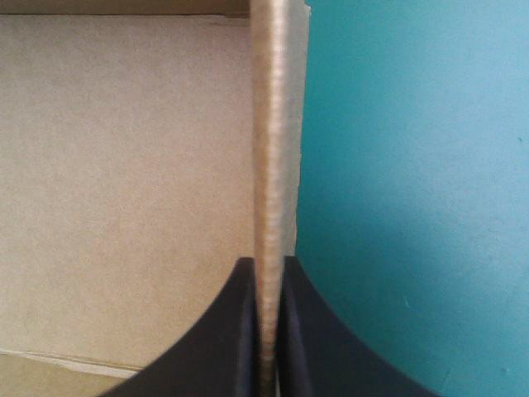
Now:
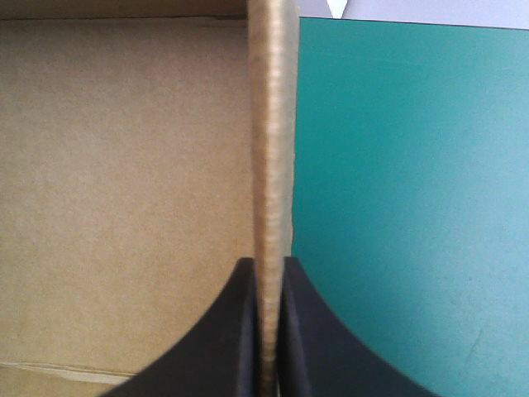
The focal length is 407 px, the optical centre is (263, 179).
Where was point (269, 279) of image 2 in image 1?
moved
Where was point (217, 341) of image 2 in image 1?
on the gripper
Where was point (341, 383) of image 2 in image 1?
on the gripper
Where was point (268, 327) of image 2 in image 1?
moved
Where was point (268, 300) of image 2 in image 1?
moved
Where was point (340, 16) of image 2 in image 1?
out of view
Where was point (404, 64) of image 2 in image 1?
out of view
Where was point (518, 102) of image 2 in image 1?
out of view
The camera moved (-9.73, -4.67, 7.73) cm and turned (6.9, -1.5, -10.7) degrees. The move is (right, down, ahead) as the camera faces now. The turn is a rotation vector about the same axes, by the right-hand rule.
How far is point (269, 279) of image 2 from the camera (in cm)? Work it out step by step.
Same point in image 1: it moved, so can't triangulate
Estimated depth ≈ 9.5 cm
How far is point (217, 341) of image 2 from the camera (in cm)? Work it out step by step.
Same point in image 1: it moves with the camera, so can't triangulate
Estimated depth ≈ 7.6 cm
